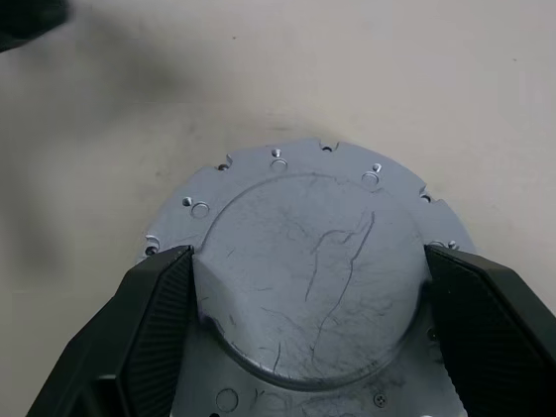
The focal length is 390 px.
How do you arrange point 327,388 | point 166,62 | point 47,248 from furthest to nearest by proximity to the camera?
point 166,62 → point 47,248 → point 327,388

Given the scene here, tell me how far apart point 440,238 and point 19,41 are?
0.13 meters

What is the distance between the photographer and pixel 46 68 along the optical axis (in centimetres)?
16.0

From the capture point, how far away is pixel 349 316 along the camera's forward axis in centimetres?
8.8

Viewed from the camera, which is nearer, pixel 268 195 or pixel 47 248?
pixel 268 195

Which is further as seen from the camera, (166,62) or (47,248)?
(166,62)

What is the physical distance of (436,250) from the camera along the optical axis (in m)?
0.09

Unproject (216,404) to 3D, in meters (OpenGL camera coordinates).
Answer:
(-0.013, -0.041, -0.081)

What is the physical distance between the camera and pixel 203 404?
3.19 inches

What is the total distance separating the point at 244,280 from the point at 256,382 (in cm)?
2.2

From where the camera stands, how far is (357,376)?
8.3cm

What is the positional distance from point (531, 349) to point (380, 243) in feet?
0.13

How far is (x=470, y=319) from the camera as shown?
7.8 centimetres

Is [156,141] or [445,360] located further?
[156,141]

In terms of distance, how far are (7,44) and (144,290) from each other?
87 mm

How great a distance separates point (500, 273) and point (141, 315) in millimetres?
66

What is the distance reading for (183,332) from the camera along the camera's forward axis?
8.7 cm

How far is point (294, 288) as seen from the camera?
91mm

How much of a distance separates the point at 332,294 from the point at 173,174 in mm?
84

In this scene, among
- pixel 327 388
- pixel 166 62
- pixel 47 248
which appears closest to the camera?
pixel 327 388

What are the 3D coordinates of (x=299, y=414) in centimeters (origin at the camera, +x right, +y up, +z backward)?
(0.5, -4.3, -8.0)

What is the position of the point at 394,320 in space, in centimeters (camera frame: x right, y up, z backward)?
(2.6, -2.5, -8.9)

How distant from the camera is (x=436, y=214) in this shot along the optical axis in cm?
10.7
